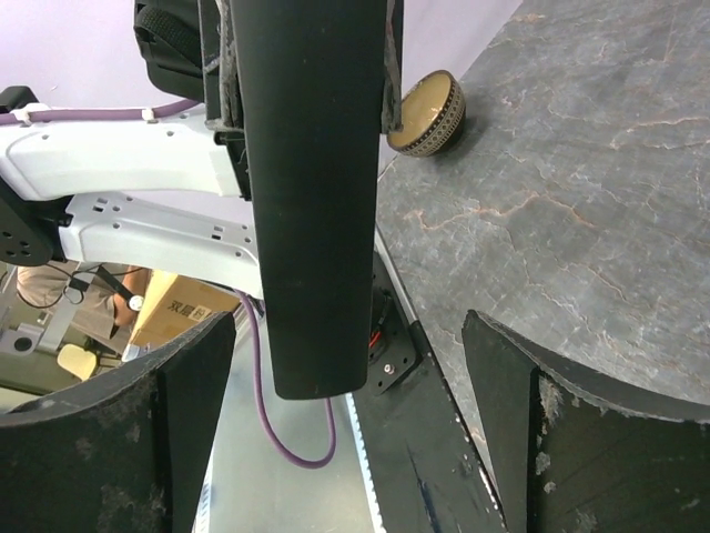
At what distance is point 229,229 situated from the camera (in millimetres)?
419

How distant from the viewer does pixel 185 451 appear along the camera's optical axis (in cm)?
10.6

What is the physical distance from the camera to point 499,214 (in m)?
0.436

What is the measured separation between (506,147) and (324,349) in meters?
0.392

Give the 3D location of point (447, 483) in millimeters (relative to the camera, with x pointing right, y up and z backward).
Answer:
(78, -177, -353)

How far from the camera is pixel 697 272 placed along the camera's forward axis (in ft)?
0.901

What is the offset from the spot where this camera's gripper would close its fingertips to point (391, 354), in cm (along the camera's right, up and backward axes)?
(4.3, -7.5, -31.3)

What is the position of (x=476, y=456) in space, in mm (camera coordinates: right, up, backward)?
(98, -151, -344)

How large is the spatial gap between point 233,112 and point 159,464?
8.7 centimetres

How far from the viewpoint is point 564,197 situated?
1.254 feet

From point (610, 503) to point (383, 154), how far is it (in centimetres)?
67.1

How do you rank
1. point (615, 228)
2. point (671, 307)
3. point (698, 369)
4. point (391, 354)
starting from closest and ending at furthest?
point (698, 369) < point (671, 307) < point (615, 228) < point (391, 354)

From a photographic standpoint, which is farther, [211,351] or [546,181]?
[546,181]

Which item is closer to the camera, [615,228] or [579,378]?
[579,378]

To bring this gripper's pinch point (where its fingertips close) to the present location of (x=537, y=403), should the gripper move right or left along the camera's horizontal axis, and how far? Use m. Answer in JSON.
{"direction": "right", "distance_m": 0.041}

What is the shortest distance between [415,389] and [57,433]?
1.284 ft

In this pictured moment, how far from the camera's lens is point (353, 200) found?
0.430 feet

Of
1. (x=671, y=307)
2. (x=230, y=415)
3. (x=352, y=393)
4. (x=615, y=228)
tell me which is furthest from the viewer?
(x=230, y=415)

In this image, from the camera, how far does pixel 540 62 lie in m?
0.483

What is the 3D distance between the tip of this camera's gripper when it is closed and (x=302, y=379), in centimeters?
3.5

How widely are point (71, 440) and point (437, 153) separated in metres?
0.530

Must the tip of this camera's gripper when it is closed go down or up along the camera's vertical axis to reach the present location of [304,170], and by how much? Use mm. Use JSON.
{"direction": "up", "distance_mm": 46}

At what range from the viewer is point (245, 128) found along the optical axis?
0.116m

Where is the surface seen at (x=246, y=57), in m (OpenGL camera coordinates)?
(-0.026, 0.052, -0.106)

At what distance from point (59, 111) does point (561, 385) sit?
372mm

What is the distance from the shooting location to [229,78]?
11.3 centimetres

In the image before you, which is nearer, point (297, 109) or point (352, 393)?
point (297, 109)
